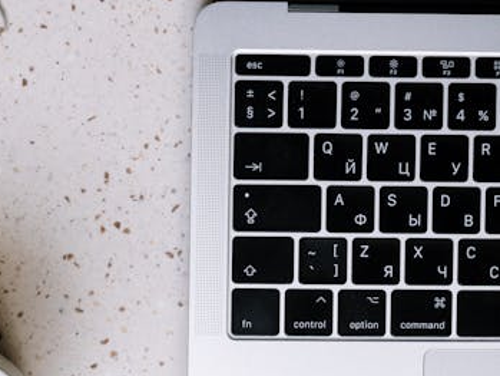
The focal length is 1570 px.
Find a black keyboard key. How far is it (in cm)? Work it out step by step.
Position in the image: (277, 208)
Edges: (234, 208), (320, 208)
Size in the image = 320 - 234 = 86 px
Actual size ≈ 3.0 cm
Depth = focal length × actual size / size in the image = 1570 × 3.0 / 86 = 54.8 cm
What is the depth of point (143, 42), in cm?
57.2
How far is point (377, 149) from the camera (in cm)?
55.2
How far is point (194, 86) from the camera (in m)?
0.56
